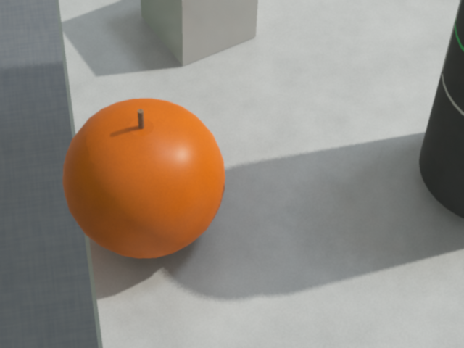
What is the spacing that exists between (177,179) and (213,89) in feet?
0.42

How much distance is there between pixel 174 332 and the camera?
17.45 inches

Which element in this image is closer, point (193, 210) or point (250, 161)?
point (193, 210)

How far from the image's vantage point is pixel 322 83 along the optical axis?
54.8 centimetres

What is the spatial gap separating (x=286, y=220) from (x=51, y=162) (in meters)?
0.86

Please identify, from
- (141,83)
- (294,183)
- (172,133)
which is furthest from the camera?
(141,83)

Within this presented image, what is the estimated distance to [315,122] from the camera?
0.53m

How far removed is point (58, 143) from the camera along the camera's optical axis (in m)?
1.32

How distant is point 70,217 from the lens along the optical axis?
1243 millimetres

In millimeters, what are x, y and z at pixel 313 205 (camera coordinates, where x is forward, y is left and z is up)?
(492, -41, -16)

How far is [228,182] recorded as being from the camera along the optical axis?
1.642ft

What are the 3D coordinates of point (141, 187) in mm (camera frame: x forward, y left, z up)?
(420, 39, -6)

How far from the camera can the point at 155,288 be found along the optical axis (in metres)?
0.46

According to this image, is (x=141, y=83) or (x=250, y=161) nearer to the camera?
(x=250, y=161)

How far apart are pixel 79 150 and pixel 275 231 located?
10.7 centimetres

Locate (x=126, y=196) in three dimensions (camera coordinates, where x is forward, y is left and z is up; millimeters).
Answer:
(420, 45, -9)

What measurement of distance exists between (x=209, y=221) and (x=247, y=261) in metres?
0.04

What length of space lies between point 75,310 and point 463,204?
2.481 ft

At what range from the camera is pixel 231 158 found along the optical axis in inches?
20.11

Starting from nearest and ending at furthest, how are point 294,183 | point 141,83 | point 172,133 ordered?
point 172,133 → point 294,183 → point 141,83

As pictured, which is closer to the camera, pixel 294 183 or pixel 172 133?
pixel 172 133

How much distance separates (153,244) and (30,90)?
99.3 cm

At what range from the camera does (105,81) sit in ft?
1.78
